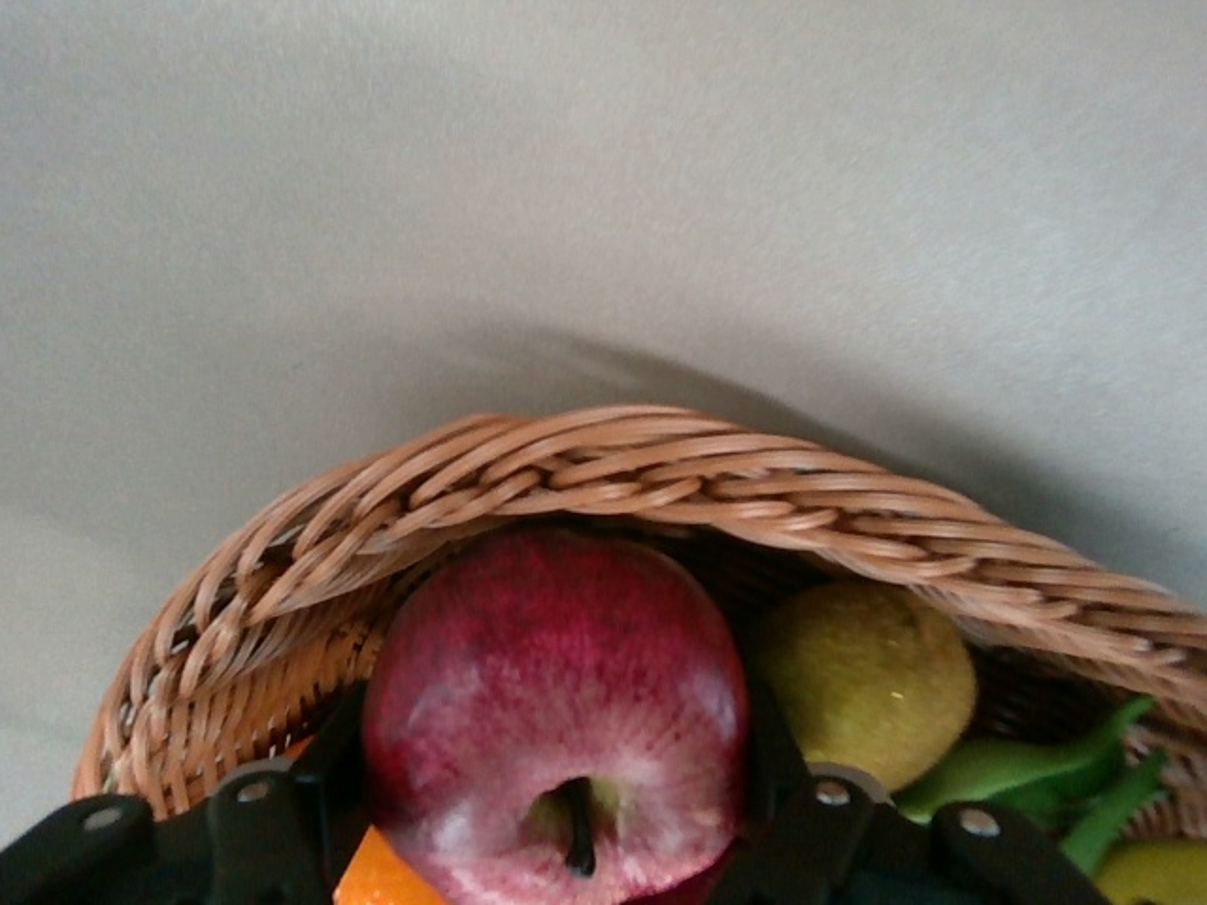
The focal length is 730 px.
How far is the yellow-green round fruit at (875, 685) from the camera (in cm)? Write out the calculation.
True span ≈ 4.6 cm
Opposite edges: (811, 588), (930, 767)
Span in pixels = sqrt((930 - 811)^2 + (767 - 588)^2) = 215 px
Depth = focal length * true span / span in pixels = 730 * 4.6 / 215 = 15.6 cm
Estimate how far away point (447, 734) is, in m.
0.112
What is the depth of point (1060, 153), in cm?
16.7
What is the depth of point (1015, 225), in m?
0.173
